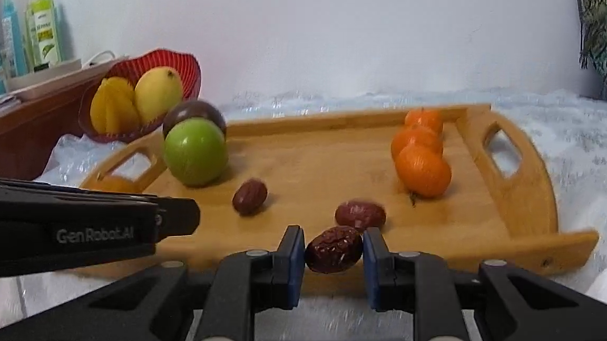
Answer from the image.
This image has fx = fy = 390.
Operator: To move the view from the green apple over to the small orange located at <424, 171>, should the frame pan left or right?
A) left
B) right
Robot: B
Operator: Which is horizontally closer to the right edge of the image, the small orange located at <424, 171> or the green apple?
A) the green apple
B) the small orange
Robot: B
